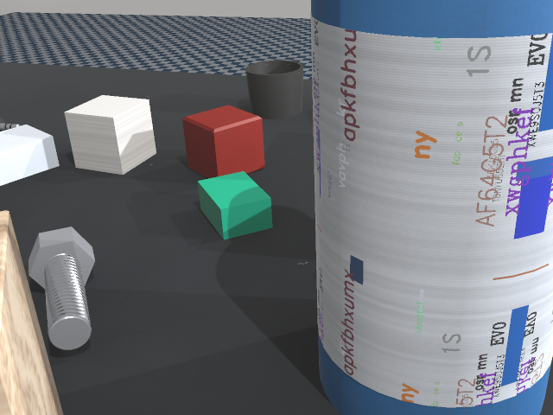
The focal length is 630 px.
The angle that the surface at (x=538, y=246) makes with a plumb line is 0°.
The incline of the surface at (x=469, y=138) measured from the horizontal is 90°.
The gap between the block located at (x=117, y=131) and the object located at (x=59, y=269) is 8.5 centimetres.
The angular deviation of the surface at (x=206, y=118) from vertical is 90°.
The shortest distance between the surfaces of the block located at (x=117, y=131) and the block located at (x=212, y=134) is 2.7 centimetres.
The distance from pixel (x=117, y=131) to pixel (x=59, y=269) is 11.0 centimetres.
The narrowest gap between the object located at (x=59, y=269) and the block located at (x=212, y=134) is 7.8 centimetres.
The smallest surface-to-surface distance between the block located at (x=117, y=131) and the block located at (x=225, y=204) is 5.9 centimetres.
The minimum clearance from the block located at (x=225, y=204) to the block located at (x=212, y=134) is 1.9 centimetres.
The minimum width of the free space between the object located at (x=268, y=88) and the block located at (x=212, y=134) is 5.4 centimetres.
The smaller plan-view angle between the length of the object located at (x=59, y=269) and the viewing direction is 19°.
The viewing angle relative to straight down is 63°.
